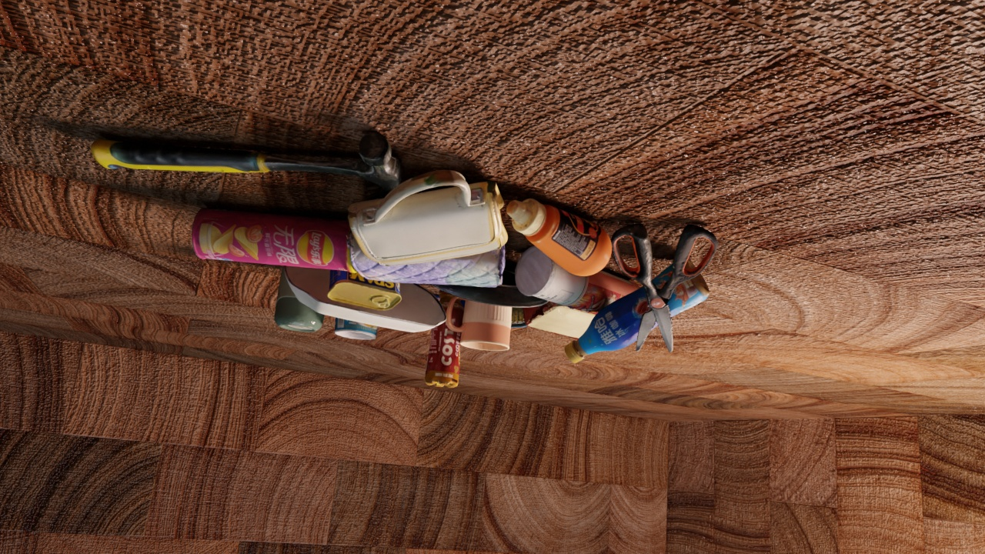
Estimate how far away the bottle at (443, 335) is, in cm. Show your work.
Edges: (452, 295), (440, 387)
Actual span across the line of sight ≈ 16.0 cm
Apparent span = sqrt((452 - 440)^2 + (387 - 295)^2) = 93 px
Focal length ≈ 710 px
Distance from the camera = focal length * actual span / apparent span = 710 * 16.0 / 93 = 122.2 cm
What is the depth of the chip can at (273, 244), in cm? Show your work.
Edges: (191, 233), (347, 245)
Actual span across the line of sight ≈ 20.6 cm
Apparent span = sqrt((347 - 191)^2 + (245 - 233)^2) = 156 px
Distance from the camera = focal length * actual span / apparent span = 710 * 20.6 / 156 = 93.8 cm
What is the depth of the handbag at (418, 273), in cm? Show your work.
Edges: (349, 255), (504, 268)
Actual span across the line of sight ≈ 20.2 cm
Apparent span = sqrt((504 - 349)^2 + (268 - 255)^2) = 156 px
Distance from the camera = focal length * actual span / apparent span = 710 * 20.2 / 156 = 91.9 cm
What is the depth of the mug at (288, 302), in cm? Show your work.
Edges: (279, 281), (320, 328)
Actual span across the line of sight ≈ 10.7 cm
Apparent span = sqrt((320 - 279)^2 + (328 - 281)^2) = 62 px
Distance from the camera = focal length * actual span / apparent span = 710 * 10.7 / 62 = 122.5 cm
